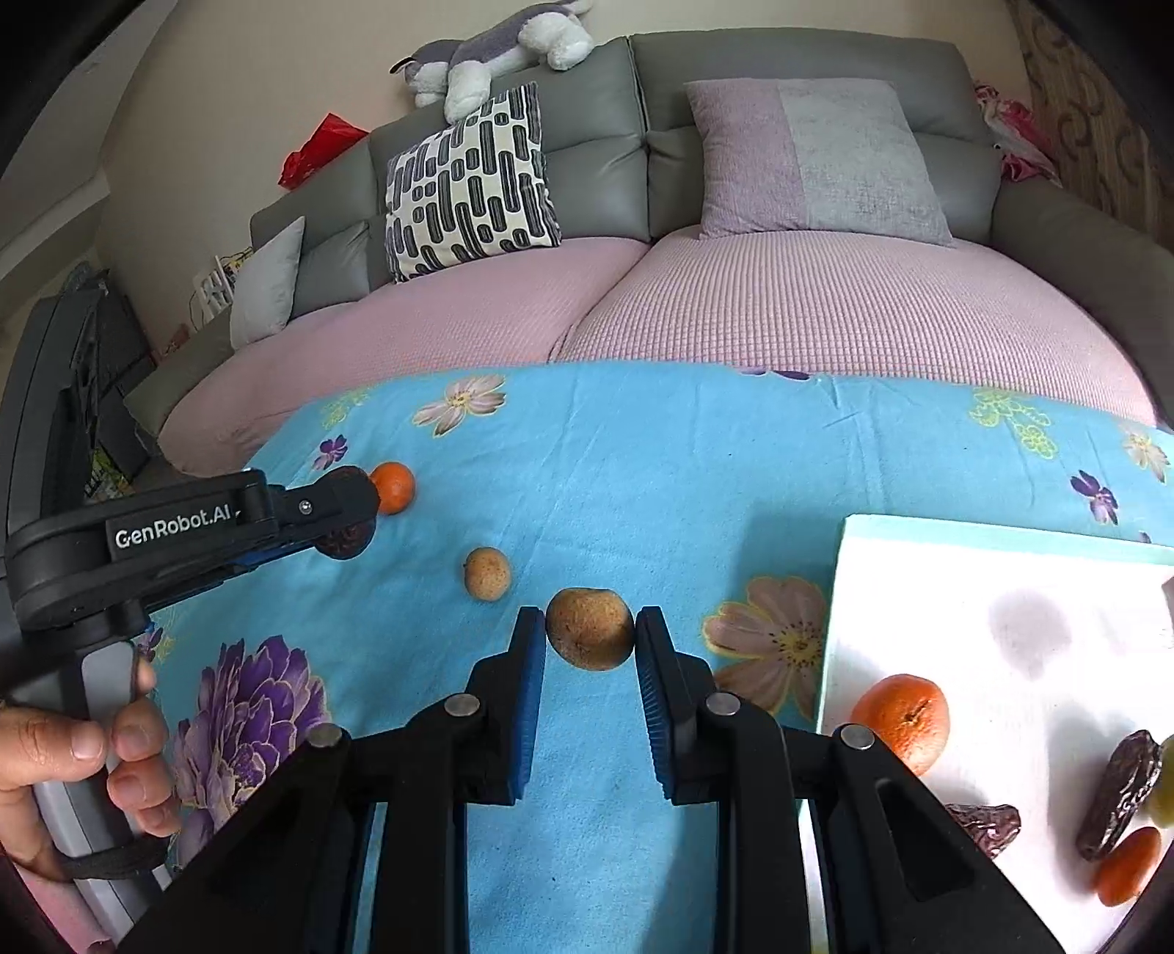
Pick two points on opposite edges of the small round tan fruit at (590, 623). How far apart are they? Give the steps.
Physical span ≈ 2.3 cm
Endpoints: (590, 588), (590, 670)
Span in the image = 670 - 588 = 82 px
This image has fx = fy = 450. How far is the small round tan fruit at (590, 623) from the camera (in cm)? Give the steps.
Distance = focal length × physical span / span in the image = 450 × 2.3 / 82 = 12.6 cm
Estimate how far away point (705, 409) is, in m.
0.278
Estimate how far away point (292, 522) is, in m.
0.121
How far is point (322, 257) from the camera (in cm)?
102.3
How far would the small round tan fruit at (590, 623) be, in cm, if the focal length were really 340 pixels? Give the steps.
Distance = focal length × physical span / span in the image = 340 × 2.3 / 82 = 9.5 cm
